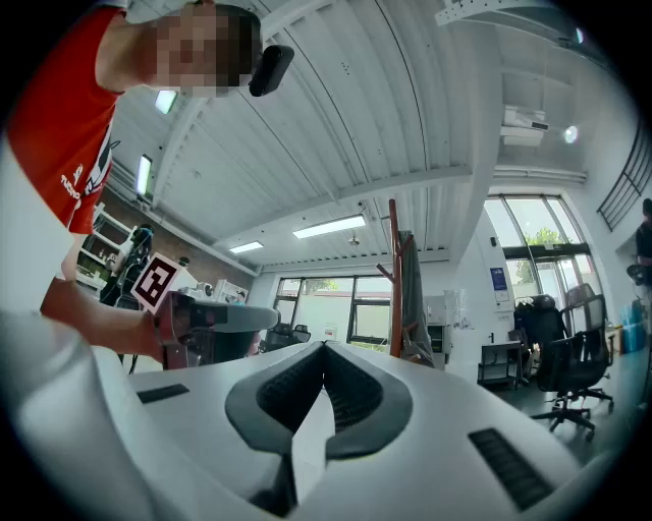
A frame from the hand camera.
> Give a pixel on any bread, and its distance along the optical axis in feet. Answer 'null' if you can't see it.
null
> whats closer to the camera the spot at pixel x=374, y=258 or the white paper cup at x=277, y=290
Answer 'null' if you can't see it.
null
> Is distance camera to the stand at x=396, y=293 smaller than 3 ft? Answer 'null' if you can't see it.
yes
